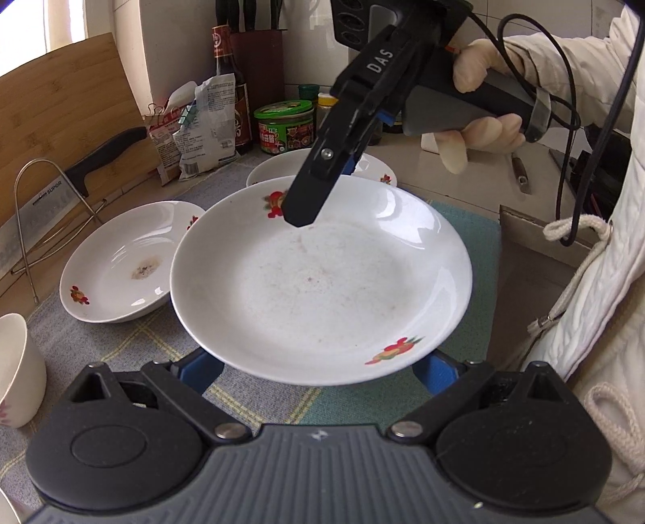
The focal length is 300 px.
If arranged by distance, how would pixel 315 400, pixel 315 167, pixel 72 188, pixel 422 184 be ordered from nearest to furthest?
pixel 315 167
pixel 315 400
pixel 72 188
pixel 422 184

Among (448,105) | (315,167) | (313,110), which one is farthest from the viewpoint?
(313,110)

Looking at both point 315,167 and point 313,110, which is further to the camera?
point 313,110

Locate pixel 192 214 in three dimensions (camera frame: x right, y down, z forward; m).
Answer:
(-0.140, -0.061, 0.305)

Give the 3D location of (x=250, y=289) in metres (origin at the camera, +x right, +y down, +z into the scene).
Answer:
(-0.041, 0.011, 0.173)

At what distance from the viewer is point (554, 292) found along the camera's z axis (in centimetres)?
41.7

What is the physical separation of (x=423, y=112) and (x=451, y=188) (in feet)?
0.894

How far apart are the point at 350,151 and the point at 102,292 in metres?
0.275

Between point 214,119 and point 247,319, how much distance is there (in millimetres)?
387

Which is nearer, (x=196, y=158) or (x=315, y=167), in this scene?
(x=315, y=167)

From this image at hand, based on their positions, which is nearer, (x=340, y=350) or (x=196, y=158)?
(x=340, y=350)

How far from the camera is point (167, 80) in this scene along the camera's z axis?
1.319ft

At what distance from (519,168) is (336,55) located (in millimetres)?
390

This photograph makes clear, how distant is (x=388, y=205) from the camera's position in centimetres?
21.1

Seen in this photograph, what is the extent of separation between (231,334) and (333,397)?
0.087 m

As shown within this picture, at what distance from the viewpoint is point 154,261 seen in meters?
0.282

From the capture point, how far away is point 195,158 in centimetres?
41.9

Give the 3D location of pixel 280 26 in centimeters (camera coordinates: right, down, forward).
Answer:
(-7.8, -47.9, 44.5)

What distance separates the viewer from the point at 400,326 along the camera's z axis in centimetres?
15.2

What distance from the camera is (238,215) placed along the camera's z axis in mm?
201

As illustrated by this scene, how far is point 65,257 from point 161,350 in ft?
0.815

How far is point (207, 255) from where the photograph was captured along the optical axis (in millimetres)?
174

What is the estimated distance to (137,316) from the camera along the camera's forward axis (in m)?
0.211
